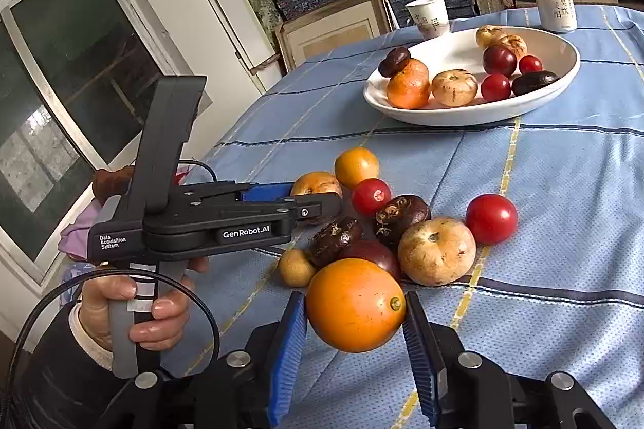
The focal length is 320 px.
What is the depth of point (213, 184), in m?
0.249
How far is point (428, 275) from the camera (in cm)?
16.8
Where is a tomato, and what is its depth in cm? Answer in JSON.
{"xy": [492, 219], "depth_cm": 17.1}
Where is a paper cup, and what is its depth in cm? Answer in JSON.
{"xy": [429, 12], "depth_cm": 44.5}
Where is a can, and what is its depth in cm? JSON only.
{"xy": [554, 1], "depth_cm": 32.4}
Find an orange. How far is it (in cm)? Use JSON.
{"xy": [354, 302], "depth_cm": 10.8}
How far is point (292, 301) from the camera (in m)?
0.111
